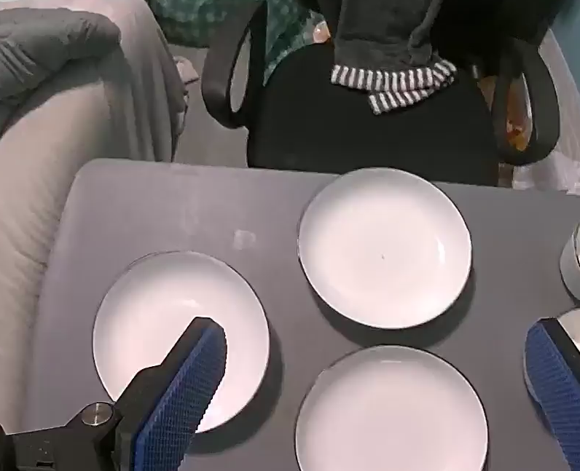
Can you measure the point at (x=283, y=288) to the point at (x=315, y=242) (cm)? 5.6 centimeters.
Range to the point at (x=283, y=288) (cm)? 43.8 centimeters.
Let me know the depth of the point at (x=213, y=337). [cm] 11.5 centimeters.
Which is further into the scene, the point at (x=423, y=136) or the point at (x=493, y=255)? The point at (x=423, y=136).
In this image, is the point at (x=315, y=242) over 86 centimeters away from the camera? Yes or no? No.
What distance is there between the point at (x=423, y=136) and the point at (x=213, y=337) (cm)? 74.1 centimeters.
